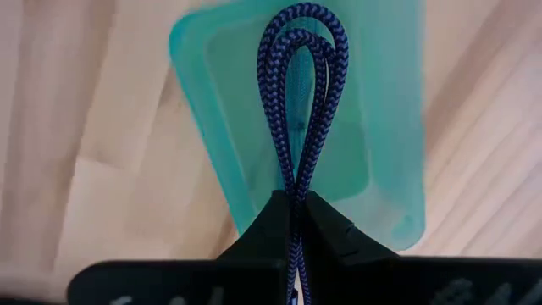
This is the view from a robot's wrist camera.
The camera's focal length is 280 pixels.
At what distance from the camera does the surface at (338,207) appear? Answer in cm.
~25.9 centimetres
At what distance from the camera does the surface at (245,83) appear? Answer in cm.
~20.4 centimetres
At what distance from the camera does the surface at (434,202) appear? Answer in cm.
~27.2 centimetres
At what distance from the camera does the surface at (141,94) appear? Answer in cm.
~19.9 centimetres
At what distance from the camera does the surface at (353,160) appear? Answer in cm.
~24.1 centimetres
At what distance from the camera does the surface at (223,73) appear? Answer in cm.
~20.0 centimetres
